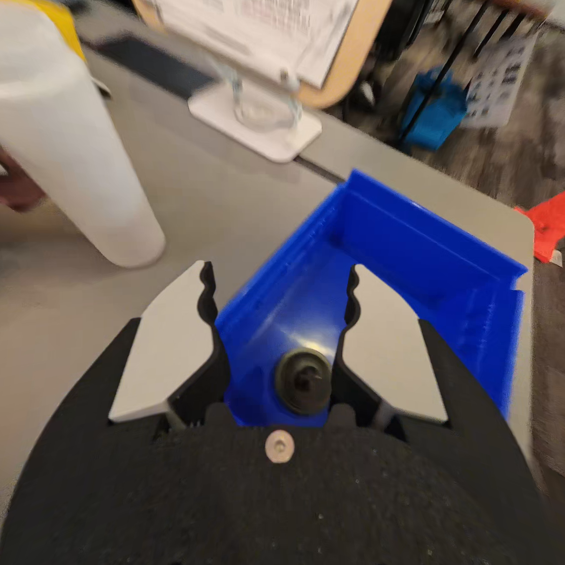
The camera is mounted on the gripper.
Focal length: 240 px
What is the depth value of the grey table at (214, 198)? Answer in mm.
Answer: 360 millimetres
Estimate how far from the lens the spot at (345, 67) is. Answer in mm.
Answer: 281 millimetres
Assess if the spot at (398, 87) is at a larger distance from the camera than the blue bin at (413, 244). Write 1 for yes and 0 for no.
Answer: 1
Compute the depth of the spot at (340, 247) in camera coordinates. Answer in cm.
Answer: 35.2 centimetres
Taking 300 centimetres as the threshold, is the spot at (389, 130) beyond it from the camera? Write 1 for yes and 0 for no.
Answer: 0
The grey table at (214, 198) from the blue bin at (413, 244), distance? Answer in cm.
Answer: 28.5 centimetres
